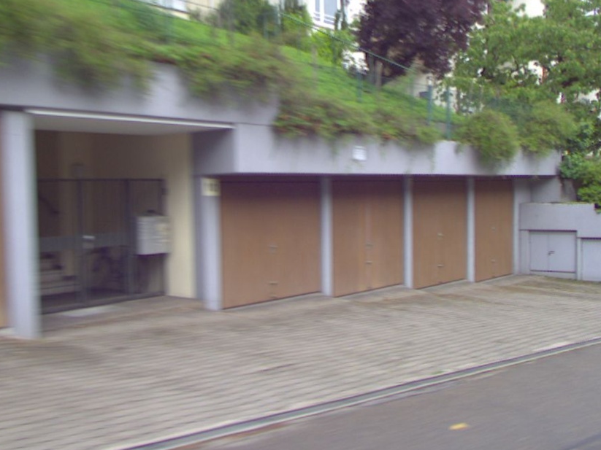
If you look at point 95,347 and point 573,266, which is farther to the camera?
point 573,266

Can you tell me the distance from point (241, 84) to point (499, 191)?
11094 millimetres

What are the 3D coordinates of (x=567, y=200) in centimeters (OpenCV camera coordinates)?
(709, -61, 1985)

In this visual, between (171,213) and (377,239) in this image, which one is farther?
(377,239)

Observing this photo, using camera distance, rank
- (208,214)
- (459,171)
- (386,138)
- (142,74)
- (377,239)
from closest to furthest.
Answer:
(142,74) < (208,214) < (386,138) < (377,239) < (459,171)

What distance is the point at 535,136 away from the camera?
1874 centimetres

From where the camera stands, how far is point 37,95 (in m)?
8.00

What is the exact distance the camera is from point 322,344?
8539 mm

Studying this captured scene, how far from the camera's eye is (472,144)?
16.5 meters

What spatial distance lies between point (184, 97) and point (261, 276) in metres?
3.62

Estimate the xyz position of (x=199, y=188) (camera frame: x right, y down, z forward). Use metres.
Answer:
(-1.55, -0.54, 11.10)

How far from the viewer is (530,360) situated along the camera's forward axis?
8.15 m

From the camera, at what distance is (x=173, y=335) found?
8.63 m

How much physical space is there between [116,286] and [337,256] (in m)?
4.17

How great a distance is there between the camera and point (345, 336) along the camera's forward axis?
9210mm

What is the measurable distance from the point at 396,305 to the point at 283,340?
4.29 metres

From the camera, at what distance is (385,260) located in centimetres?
1515

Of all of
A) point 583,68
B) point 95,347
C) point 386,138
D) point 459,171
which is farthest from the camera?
point 583,68

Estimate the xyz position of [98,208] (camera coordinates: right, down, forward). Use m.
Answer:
(-3.61, -0.27, 12.73)

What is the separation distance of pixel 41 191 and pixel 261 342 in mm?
6264

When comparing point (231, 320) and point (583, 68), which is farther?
point (583, 68)

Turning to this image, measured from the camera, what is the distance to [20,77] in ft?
25.7

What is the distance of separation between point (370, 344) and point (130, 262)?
478cm
